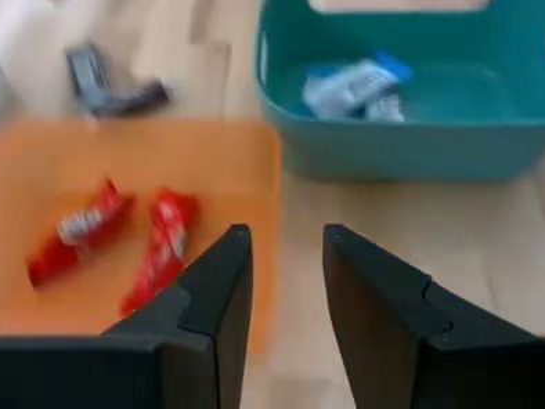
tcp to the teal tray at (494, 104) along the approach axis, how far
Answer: 24.3 centimeters
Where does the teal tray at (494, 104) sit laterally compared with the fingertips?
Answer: 17.9 centimeters to the right
